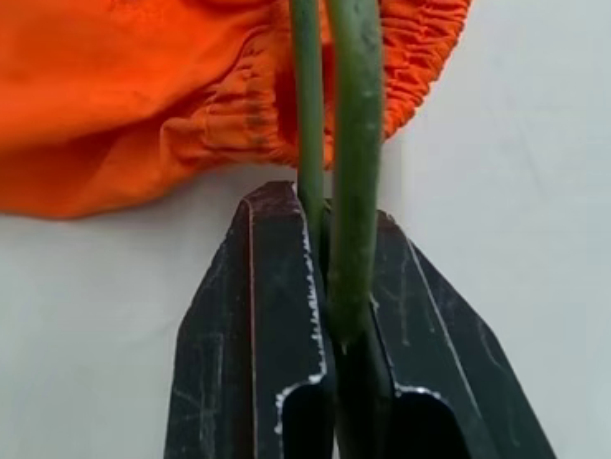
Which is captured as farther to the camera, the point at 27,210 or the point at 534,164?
the point at 534,164

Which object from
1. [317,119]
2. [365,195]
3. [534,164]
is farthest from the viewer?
[534,164]

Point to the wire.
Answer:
(344, 103)

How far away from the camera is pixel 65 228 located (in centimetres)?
12.0

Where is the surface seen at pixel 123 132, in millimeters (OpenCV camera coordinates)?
(-33, -18, 117)

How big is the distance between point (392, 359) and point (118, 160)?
72 mm

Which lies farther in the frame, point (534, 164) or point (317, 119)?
point (534, 164)

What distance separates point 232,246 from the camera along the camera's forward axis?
0.243 ft

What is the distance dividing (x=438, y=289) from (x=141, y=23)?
8.4 cm

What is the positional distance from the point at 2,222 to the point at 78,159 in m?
0.02

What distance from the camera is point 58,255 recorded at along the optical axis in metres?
0.13

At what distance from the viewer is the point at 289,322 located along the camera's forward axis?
0.210ft

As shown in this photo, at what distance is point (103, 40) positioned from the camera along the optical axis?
0.12 m

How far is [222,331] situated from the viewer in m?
0.07

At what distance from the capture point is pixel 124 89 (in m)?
0.12

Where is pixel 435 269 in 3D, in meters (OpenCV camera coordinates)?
(0.014, 0.004, 0.073)

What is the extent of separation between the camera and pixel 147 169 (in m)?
0.12

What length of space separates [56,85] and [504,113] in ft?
0.38
